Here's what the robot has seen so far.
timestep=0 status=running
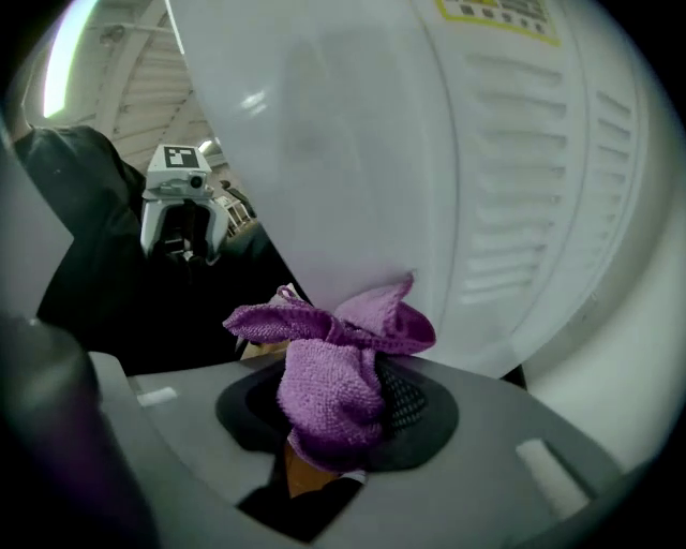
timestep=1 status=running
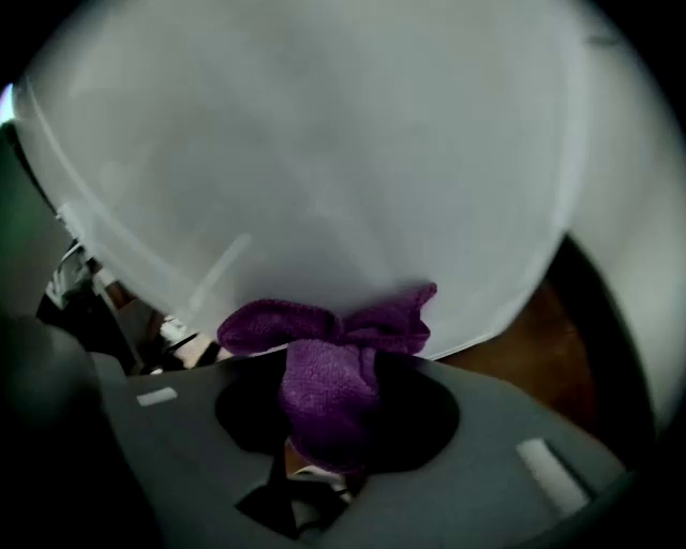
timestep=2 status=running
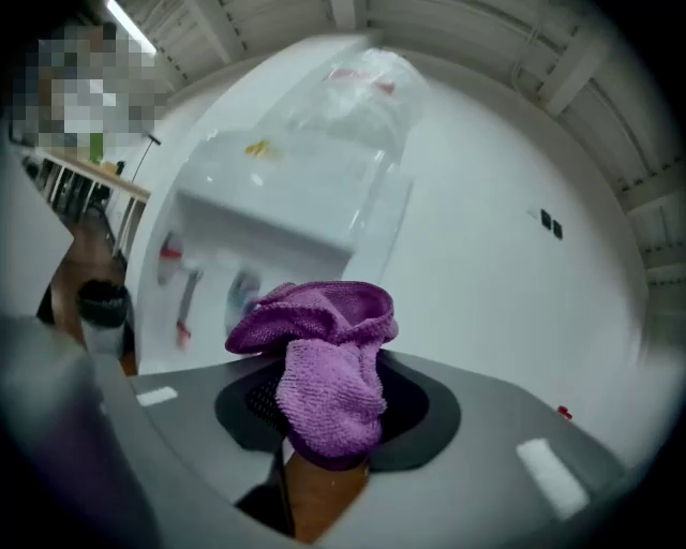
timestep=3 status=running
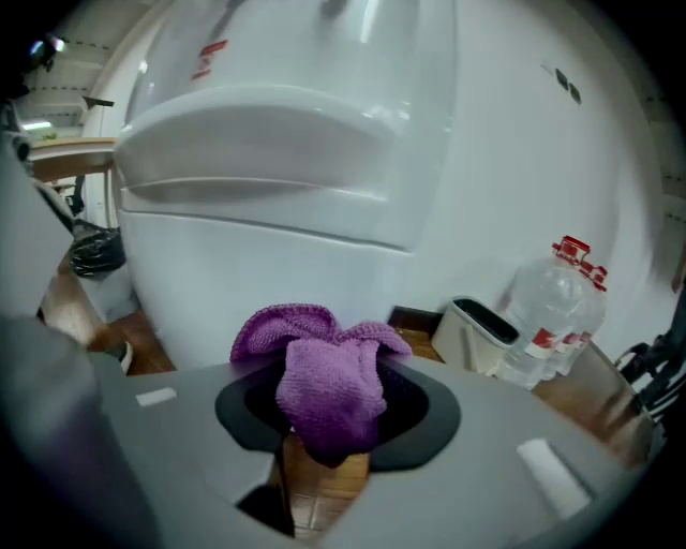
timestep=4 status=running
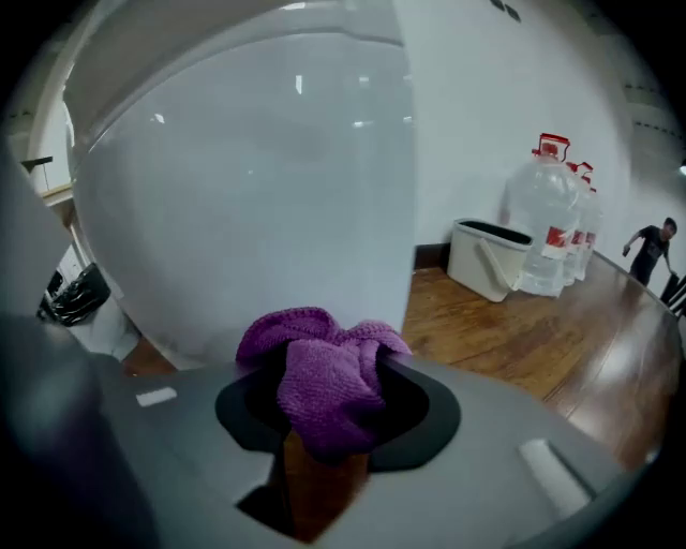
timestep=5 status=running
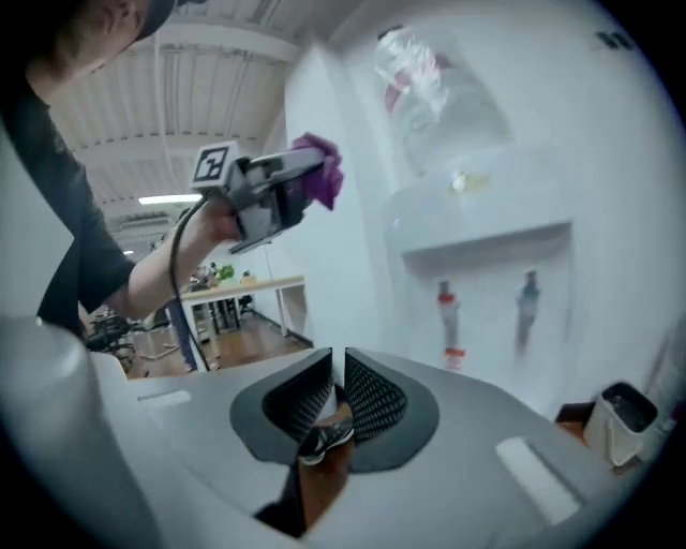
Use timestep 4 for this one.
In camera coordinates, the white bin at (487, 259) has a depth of 35.8cm.
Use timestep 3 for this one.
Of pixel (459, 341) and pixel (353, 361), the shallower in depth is pixel (353, 361).
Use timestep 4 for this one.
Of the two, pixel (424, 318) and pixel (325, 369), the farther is pixel (424, 318).
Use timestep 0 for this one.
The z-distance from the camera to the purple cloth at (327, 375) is 6.2cm.
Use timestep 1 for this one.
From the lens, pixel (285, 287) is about 12.1cm away.
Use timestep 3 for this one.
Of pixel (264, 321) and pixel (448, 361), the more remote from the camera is pixel (448, 361).
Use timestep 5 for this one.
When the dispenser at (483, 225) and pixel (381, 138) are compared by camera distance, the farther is pixel (381, 138).
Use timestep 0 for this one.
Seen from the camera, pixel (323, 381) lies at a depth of 6.0cm.
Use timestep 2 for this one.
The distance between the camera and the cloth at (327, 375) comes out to 6.3cm.
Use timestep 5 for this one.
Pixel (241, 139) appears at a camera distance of 189.4cm.
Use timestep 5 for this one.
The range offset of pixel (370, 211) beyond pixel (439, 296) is 34.9cm.
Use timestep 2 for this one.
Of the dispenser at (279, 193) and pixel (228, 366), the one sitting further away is the dispenser at (279, 193).
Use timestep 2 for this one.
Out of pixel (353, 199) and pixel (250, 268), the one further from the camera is pixel (250, 268).
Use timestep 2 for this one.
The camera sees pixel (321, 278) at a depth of 14.9cm.
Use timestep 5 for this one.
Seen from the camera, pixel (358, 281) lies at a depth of 61.1cm.
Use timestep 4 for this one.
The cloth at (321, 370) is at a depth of 6.5cm.
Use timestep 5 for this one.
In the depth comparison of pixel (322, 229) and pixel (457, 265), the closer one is pixel (457, 265).
